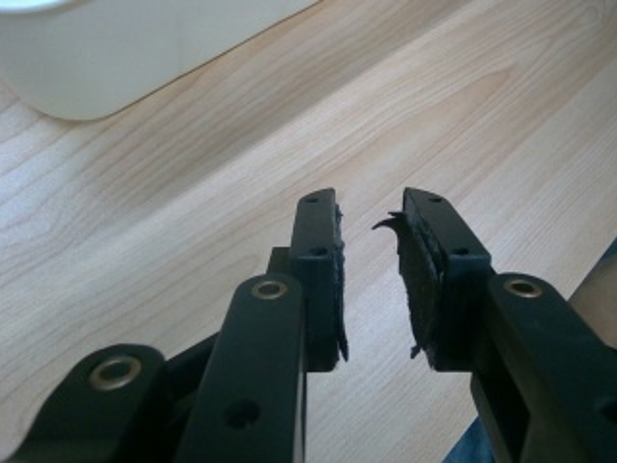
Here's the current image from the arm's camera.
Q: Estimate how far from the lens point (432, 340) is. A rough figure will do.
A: 8 centimetres.
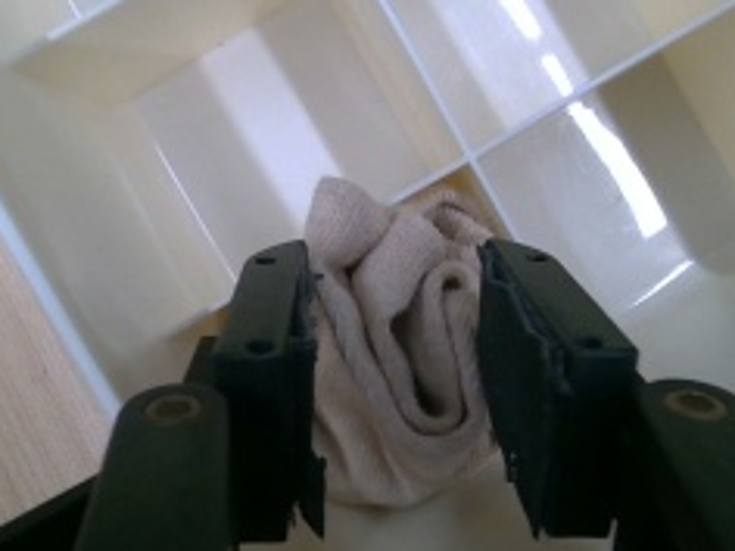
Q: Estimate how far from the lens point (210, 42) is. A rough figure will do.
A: 16 centimetres.
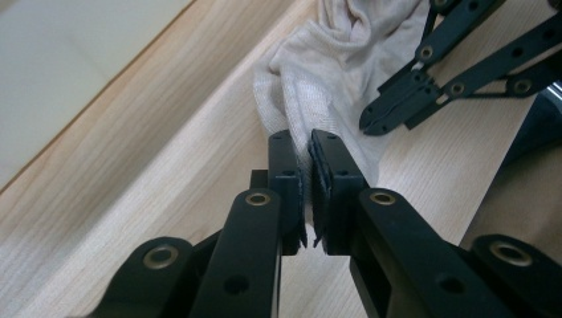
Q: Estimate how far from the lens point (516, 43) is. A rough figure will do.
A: 11 centimetres.
